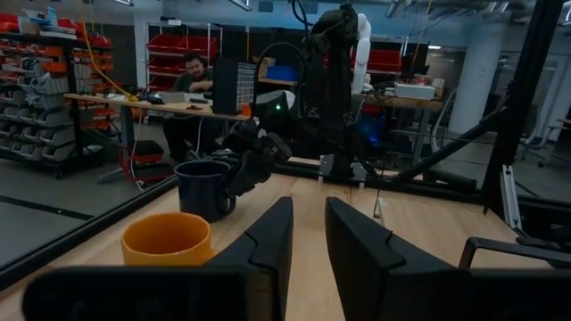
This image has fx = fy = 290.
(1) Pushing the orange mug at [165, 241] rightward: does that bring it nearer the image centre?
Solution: yes
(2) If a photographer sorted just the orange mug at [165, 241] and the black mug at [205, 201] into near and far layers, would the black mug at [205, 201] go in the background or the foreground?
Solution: the background
